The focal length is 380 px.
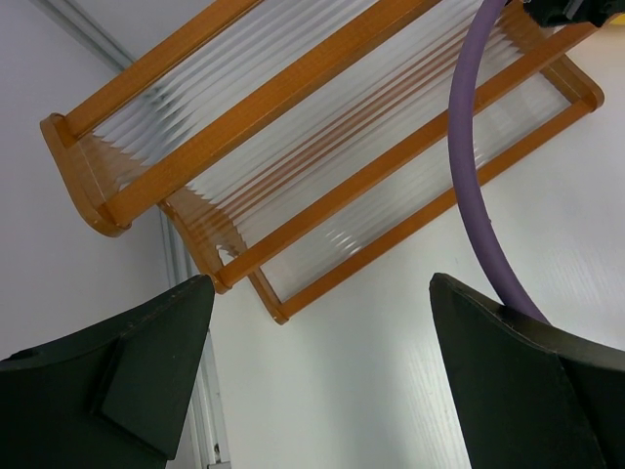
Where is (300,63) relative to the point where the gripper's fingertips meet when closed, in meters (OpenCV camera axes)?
(-0.012, -0.134, 0.105)

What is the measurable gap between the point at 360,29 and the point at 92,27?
1.640ft

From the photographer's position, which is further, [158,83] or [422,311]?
[422,311]

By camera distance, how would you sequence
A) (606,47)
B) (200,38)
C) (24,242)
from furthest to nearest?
1. (606,47)
2. (24,242)
3. (200,38)

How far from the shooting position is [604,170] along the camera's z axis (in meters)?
0.47

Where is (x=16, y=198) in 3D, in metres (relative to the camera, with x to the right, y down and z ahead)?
(-0.310, -0.037, 0.388)

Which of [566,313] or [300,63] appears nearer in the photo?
[300,63]

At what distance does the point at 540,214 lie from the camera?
0.47 meters

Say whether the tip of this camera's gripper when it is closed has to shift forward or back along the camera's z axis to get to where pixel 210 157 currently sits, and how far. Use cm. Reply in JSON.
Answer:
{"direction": "forward", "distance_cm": 11.3}

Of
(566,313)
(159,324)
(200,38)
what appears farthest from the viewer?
(566,313)

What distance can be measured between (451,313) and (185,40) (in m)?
0.27

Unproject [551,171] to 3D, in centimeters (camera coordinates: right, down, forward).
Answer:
(29.7, -8.1, 48.0)

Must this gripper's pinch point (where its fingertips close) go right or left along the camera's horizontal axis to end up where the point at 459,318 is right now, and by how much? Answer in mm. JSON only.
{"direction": "right", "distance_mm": 43}

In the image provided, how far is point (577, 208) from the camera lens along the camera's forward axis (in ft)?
1.53

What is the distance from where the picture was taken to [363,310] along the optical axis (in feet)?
1.63

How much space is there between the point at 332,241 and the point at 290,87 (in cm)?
28.9

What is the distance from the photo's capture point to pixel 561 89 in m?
0.49

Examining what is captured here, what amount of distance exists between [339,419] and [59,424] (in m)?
0.46

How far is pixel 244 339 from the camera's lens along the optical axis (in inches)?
20.62

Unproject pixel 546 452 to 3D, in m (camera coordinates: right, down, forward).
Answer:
(0.045, 0.043, 0.074)

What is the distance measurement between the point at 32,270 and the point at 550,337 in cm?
45.6

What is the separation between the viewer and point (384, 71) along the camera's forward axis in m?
0.55

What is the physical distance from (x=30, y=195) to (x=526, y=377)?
0.49 metres

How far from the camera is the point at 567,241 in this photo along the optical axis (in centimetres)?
46.1

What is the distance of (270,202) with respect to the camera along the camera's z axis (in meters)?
0.55

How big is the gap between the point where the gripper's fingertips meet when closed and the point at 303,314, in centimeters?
37.5
